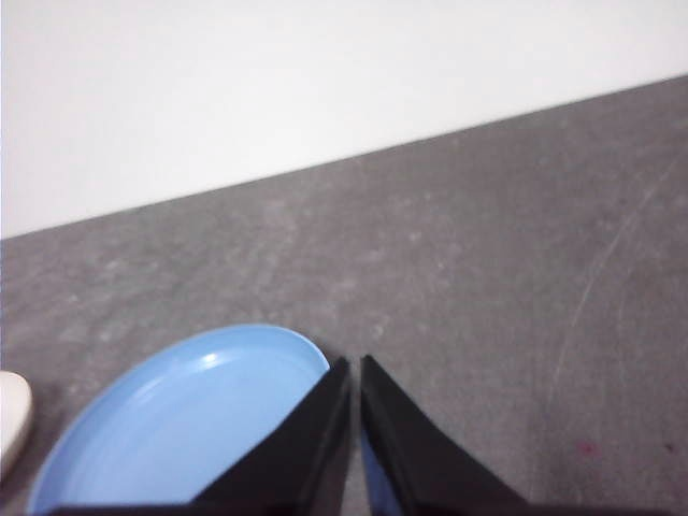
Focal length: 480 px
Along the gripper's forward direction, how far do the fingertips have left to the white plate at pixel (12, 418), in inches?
Roughly 8.5 in
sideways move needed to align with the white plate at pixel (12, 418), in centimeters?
27.8 cm to the left
